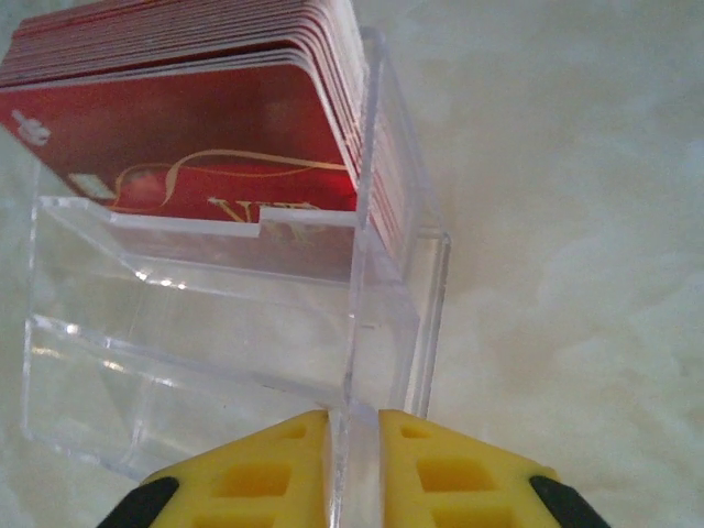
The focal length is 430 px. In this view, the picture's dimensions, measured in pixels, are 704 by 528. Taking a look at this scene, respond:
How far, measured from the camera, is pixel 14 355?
20.5 centimetres

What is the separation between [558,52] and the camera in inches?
4.97

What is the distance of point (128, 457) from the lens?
16.5 cm

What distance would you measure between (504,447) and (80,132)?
12.5cm

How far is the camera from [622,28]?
120mm

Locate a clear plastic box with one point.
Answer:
[220,330]

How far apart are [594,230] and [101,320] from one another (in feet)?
0.619

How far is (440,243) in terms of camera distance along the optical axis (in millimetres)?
130

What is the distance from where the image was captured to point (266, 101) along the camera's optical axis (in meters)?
0.069

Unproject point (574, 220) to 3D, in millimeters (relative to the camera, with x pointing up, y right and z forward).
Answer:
(13, 60, 116)

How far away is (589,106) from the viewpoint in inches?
4.72

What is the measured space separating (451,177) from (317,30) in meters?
0.076

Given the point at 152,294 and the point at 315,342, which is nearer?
the point at 315,342

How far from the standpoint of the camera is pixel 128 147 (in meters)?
0.088

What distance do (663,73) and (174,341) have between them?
179mm

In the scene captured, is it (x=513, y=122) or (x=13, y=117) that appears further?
(x=513, y=122)

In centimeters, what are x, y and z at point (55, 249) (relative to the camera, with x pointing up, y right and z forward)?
(0.9, -14.3, 20.7)

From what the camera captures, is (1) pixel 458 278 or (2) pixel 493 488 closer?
(2) pixel 493 488
